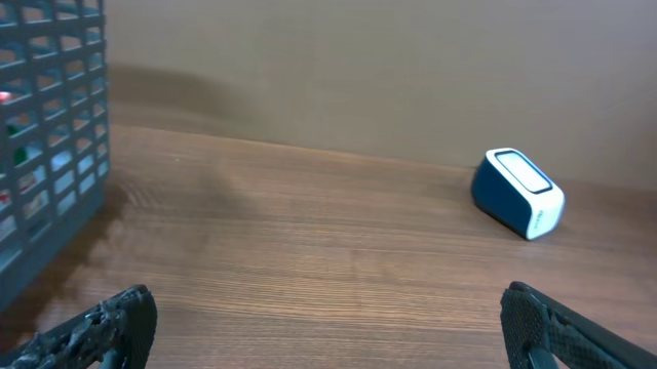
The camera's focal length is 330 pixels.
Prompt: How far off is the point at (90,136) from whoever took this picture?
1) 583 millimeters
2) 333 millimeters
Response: 2

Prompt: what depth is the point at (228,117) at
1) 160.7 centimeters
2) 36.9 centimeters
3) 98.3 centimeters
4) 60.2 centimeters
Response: 4

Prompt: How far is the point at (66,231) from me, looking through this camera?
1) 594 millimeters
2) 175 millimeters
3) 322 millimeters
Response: 3

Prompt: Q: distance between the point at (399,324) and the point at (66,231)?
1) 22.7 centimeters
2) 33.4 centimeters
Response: 2

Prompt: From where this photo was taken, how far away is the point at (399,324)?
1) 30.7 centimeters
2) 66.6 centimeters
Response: 1

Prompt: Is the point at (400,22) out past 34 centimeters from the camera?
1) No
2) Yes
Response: 2

